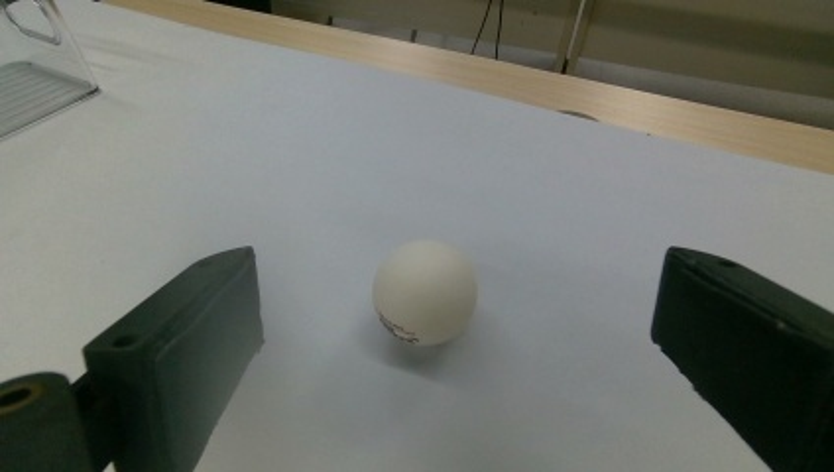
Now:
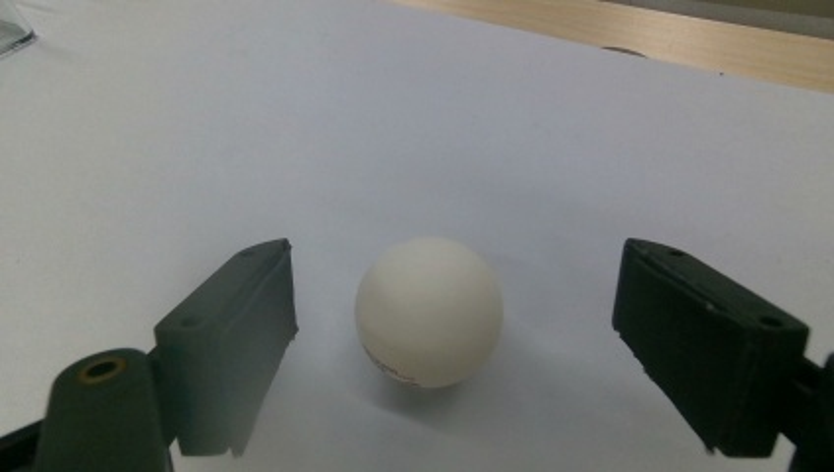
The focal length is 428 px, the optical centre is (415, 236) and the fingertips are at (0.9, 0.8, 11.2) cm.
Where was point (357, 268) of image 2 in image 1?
[365, 266]
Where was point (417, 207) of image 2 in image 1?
[413, 227]
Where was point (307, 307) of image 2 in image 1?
[328, 296]
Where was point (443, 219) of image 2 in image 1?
[434, 237]
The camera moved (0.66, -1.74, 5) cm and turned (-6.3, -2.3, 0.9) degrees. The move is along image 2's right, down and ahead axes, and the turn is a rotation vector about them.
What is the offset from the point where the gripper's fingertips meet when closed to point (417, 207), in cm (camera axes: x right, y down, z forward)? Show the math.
Match in image 1: (413, 227)
Lens distortion: small
Without the rotation = (413, 227) rotated by (6.3, 2.3, -0.9) degrees = (430, 179)
Disparity in y = 179 - 207 = -28 px
Pixels from centre = 179 - 236 = -57 px
Depth = (focal length * move down - pixels from centre * move ahead) / disparity = (428 * (-1.74) - (-57) * 5) / (-28) = (-744.72 - (-285)) / (-28) = -459.72 / (-28) = 16.4 cm
Right of the camera = (x - centre x) * depth / focal length = (417 - 415) * 16.4 / 428 = 0.1 cm
Down from the camera = (y - centre y) * depth / focal length = (207 - 236) * 16.4 / 428 = -1.1 cm
Offset = (right, down, depth) - fingertips = (0.1, -1.1, 16.4) - (0.9, 0.8, 11.2) = (-0.8, -1.9, 5.2) cm
Between the fingers? no
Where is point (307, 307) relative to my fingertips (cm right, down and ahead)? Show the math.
Match in image 1: (328, 296)
Lens distortion: small
Without the rotation = (328, 296) rotated by (6.3, 2.3, -0.9) degrees = (347, 249)
Disparity in y = 249 - 307 = -58 px
Pixels from centre = 249 - 236 = 13 px
Depth = (focal length * move down - pixels from centre * move ahead) / disparity = (428 * (-1.74) - 13 * 5) / (-58) = (-744.72 - 65) / (-58) = -809.72 / (-58) = 14.0 cm
Right of the camera = (x - centre x) * depth / focal length = (307 - 415) * 14.0 / 428 = -3.5 cm
Down from the camera = (y - centre y) * depth / focal length = (307 - 236) * 14.0 / 428 = 2.3 cm
Offset = (right, down, depth) - fingertips = (-3.5, 2.3, 14.0) - (0.9, 0.8, 11.2) = (-4.4, 1.5, 2.8) cm
Between the fingers? no
